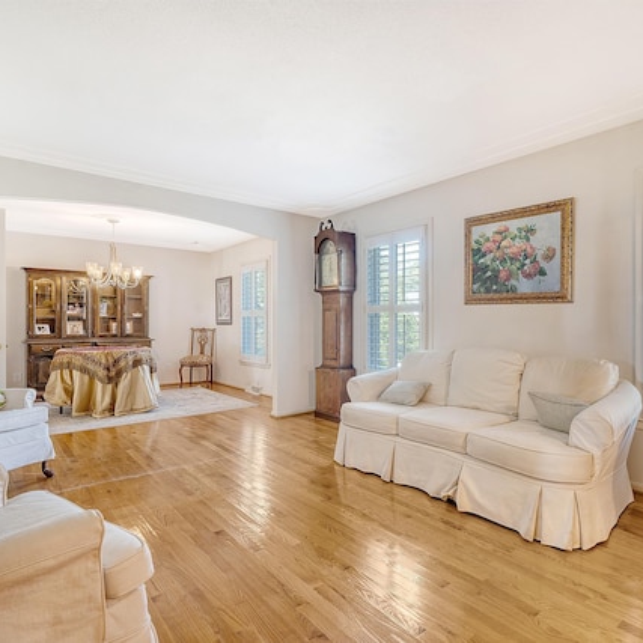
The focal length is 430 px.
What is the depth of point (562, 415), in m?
2.732
